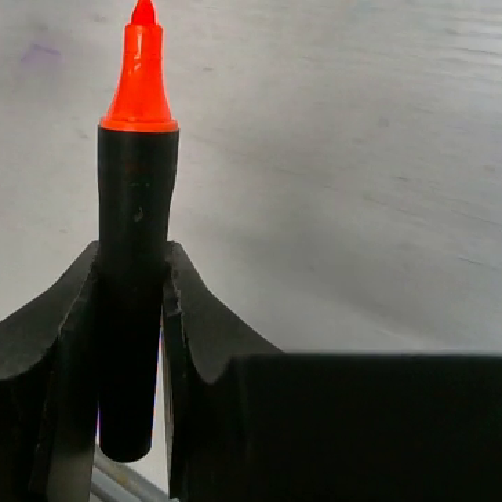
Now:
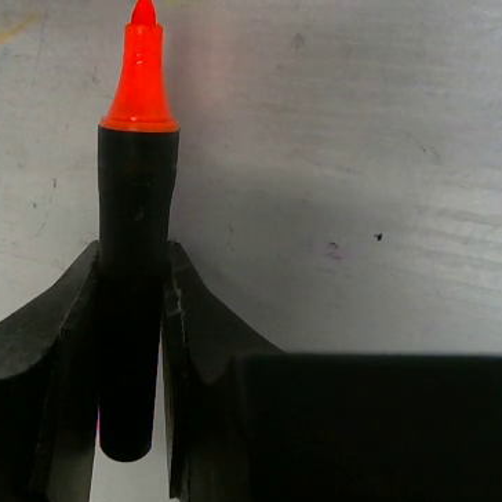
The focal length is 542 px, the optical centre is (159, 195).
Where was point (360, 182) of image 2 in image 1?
out of view
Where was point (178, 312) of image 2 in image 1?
on the gripper
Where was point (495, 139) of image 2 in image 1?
out of view
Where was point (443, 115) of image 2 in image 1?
out of view
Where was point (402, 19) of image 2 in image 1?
out of view
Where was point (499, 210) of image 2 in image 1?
out of view
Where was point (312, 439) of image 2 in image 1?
on the gripper
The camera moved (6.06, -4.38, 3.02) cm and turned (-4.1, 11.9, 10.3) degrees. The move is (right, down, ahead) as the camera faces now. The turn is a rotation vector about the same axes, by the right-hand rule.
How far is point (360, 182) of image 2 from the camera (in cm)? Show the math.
Same point in image 1: out of view, so can't triangulate
Depth by eye ≈ 12.7 cm
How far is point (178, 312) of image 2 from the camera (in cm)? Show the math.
Same point in image 1: it moves with the camera, so can't triangulate
Depth by eye ≈ 9.6 cm
